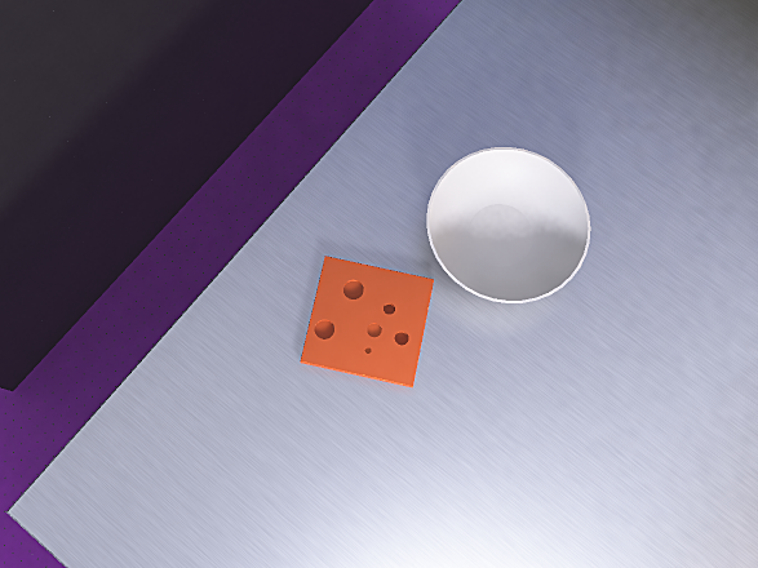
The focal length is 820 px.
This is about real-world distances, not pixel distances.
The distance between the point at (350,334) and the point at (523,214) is 256 mm.
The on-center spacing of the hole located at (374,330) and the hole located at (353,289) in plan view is 53 mm.
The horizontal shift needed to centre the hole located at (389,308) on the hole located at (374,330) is 30 mm.
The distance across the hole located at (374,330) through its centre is 17 mm.
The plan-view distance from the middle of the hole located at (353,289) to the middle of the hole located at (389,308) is 47 mm.
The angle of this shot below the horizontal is 76 deg.
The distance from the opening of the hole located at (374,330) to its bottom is 4 mm.
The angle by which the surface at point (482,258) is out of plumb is 87 deg.
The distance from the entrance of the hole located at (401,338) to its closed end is 8 mm.
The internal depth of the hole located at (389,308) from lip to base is 8 mm.
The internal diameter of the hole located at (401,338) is 16 mm.
